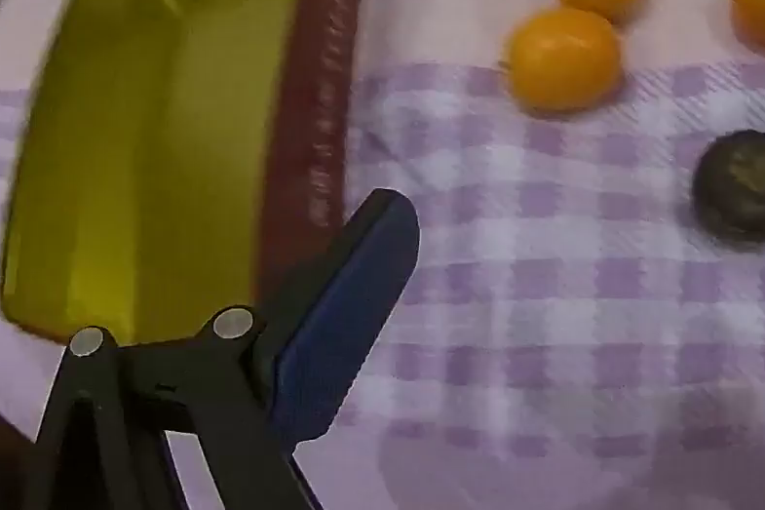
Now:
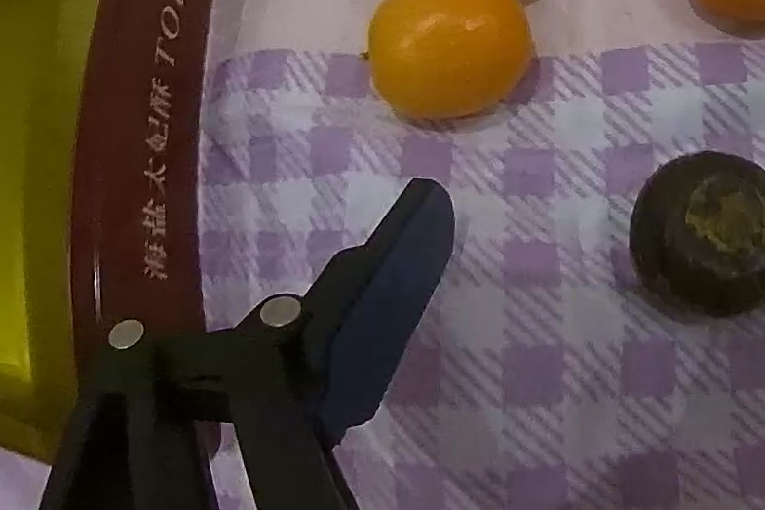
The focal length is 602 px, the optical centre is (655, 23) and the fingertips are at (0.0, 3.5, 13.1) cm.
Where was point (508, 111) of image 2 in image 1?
[603, 108]
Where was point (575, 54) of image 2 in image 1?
[652, 69]
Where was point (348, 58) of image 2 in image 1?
[482, 70]
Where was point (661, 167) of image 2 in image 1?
[712, 144]
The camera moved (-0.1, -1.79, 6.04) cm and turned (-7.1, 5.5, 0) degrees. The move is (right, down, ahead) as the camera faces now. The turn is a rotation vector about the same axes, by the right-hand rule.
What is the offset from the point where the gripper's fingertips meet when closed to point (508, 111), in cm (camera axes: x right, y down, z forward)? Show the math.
Match in image 1: (603, 108)
Lens distortion: small
Without the rotation = (603, 108) rotated by (7.1, -5.5, 0) degrees = (545, 33)
Shift in y = 33 - 111 = -78 px
Pixels from centre = 33 - 23 = 10 px
Depth = (focal length * move down - pixels from centre * move ahead) / shift = (602 * (-1.79) - 10 * 6.04) / (-78) = (-1077.58 - 60.4) / (-78) = -1137.98 / (-78) = 14.6 cm
Right of the camera ~ -3.7 cm
Down from the camera ~ 2.2 cm
From the fingertips = (right, down, depth) - fingertips = (-3.7, 2.2, 14.6) - (0.0, 3.5, 13.1) = (-3.7, -1.3, 1.5) cm
Is that point where the fingertips would close? no
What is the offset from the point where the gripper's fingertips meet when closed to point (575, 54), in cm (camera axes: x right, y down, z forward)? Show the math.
Match in image 1: (652, 69)
Lens distortion: small
Without the rotation = (652, 69) rotated by (7.1, -5.5, 0) degrees = (594, -6)
Shift in y = -6 - 54 = -60 px
Pixels from centre = -6 - 23 = -29 px
Depth = (focal length * move down - pixels from centre * move ahead) / shift = (602 * (-1.79) - (-29) * 6.04) / (-60) = (-1077.58 - (-175.16)) / (-60) = -902.42 / (-60) = 15.0 cm
Right of the camera = (x - centre x) * depth / focal length = (575 - 655) * 15.0 / 602 = -2.0 cm
Down from the camera = (y - centre y) * depth / focal length = (54 - 23) * 15.0 / 602 = 0.8 cm
From the fingertips = (right, down, depth) - fingertips = (-2.0, 0.8, 15.0) - (0.0, 3.5, 13.1) = (-2.0, -2.7, 1.9) cm
Is that point where the fingertips would close? no
